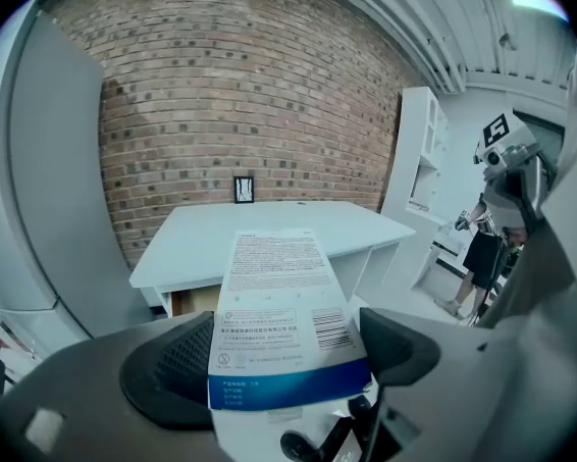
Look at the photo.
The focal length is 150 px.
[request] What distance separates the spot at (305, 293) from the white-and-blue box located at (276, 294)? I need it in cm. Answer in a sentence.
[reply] The white-and-blue box located at (276, 294) lies at a distance from the spot at (305, 293) of about 1.9 cm.
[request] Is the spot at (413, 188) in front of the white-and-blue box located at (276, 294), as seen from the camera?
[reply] no
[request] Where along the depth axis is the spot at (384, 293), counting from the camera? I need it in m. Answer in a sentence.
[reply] The z-distance from the camera to the spot at (384, 293) is 1.269 m.
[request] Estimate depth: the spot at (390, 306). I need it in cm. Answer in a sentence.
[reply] The camera sees the spot at (390, 306) at a depth of 111.9 cm.
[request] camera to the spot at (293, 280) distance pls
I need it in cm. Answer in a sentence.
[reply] The spot at (293, 280) sits 10.4 cm from the camera.
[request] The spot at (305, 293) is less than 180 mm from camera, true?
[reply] yes
